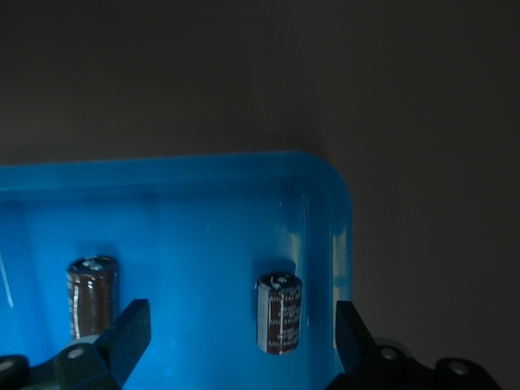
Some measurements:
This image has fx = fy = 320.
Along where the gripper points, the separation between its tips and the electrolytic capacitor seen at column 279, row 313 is 3 cm.
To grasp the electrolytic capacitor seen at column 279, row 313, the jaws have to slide right.
